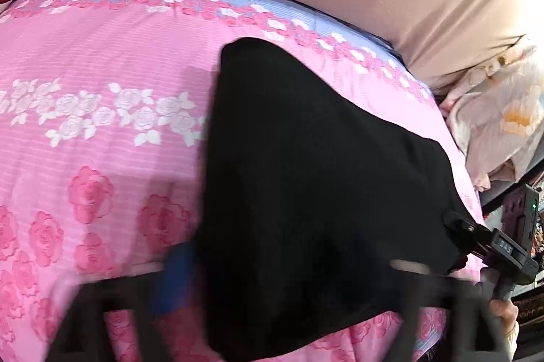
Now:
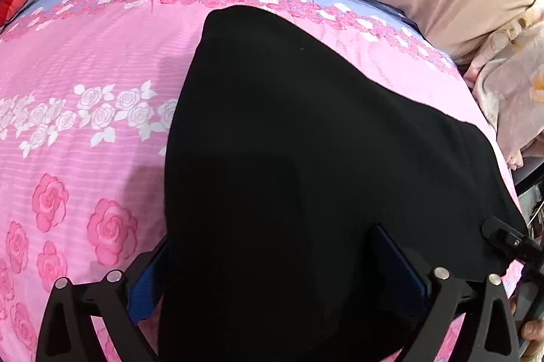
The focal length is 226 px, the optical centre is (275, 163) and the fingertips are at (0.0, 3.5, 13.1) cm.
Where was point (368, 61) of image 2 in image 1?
[359, 93]
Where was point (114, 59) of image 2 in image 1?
[148, 64]
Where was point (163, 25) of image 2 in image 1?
[189, 37]
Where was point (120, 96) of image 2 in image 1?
[160, 102]
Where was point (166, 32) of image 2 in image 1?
[193, 46]
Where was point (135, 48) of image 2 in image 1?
[167, 56]
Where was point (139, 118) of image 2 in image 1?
[181, 125]
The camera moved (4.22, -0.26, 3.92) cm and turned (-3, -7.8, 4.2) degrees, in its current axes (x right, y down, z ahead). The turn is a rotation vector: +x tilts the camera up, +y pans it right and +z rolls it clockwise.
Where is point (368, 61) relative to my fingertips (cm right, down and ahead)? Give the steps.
In image 1: (359, 93)
Lens distortion: too large to triangulate
Depth by eye ≈ 27.6 cm
Right of the camera ≈ 13.2 cm
Down from the camera ≈ -14.6 cm
Offset = (right, down, depth) - fingertips = (13.2, -14.6, 27.6) - (0.0, 3.5, 13.1) = (13.2, -18.1, 14.5) cm
Between the fingers? no
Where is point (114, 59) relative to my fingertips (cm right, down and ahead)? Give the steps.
In image 1: (148, 64)
Lens distortion: too large to triangulate
Depth by eye ≈ 15.5 cm
Right of the camera ≈ -15.2 cm
Down from the camera ≈ -9.9 cm
Offset = (right, down, depth) - fingertips = (-15.2, -9.9, 15.5) - (0.0, 3.5, 13.1) = (-15.2, -13.4, 2.4) cm
Between the fingers? no
